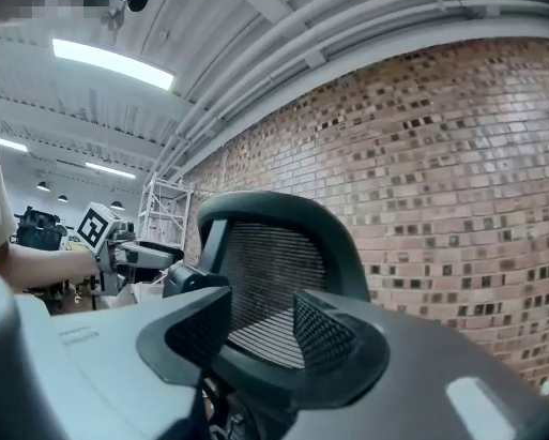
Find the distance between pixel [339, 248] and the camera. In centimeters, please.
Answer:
13.8 centimeters.
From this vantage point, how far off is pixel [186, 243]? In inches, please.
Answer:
85.5 inches.
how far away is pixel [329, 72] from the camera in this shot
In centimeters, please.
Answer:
99.9 centimeters.
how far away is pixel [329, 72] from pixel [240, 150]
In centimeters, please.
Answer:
113.4 centimeters.
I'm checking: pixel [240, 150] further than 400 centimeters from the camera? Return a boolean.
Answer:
False
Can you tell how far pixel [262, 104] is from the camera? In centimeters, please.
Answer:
147.6 centimeters.
